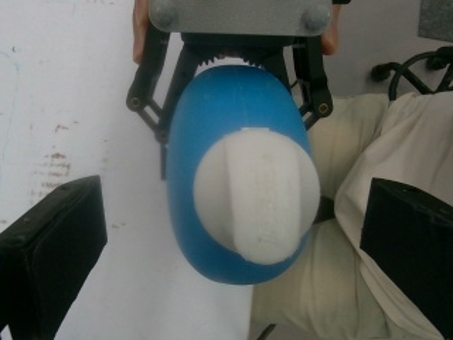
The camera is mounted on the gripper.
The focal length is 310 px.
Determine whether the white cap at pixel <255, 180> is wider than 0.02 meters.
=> yep
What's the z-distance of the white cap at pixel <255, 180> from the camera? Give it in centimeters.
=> 7.1 centimeters
